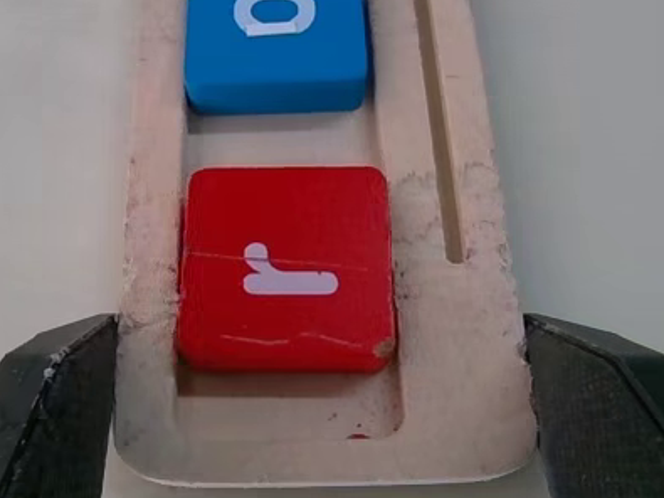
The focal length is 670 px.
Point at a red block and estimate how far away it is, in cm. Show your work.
Location: (284, 280)
Edge pixels: (182, 269), (390, 269)
Apparent size = 390 - 182 = 208 px
Physical size ≈ 3.1 cm
Depth = focal length * physical size / apparent size = 670 * 3.1 / 208 = 10.0 cm
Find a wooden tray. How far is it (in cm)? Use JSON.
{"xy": [446, 418], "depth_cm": 9.7}
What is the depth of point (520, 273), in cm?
10.8
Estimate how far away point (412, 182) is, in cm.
11.1
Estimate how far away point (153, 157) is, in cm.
11.5
